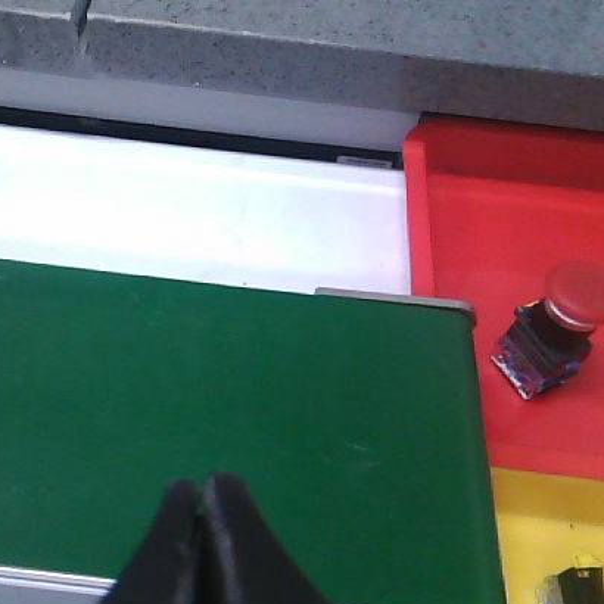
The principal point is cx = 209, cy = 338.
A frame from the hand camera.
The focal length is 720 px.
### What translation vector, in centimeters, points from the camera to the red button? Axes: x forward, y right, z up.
(34.2, 17.7, 2.2)

